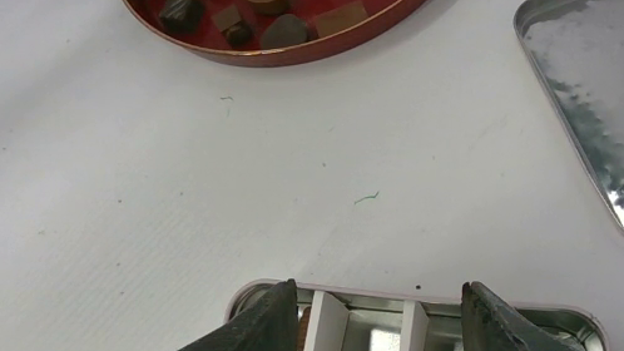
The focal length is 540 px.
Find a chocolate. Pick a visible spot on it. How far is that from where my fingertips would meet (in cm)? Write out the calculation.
Where the fingertips would meet: at (377, 292), depth ≈ 15.0 cm
Chocolate: at (287, 31), depth ≈ 37.1 cm
Ahead = object depth - fingertip depth = 37.1 - 15.0 = 22.1 cm
Right of the fingertips ≈ -6.4 cm
Down from the fingertips ≈ -15.4 cm
Total distance = √(ahead² + right² + down²) = √(22.1² + (-6.4)² + (-15.4)²) = 27.7 cm
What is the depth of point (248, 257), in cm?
34.0
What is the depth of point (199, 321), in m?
0.331
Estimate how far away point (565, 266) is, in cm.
30.1
